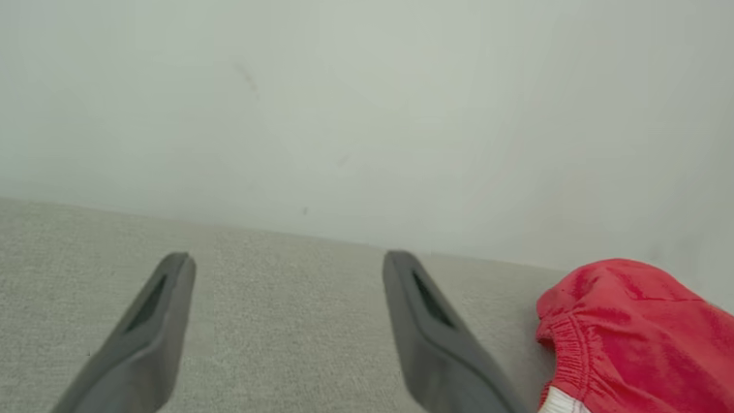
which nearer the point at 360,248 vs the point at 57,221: The point at 57,221
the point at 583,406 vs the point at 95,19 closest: The point at 583,406
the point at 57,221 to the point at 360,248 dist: 24 centimetres
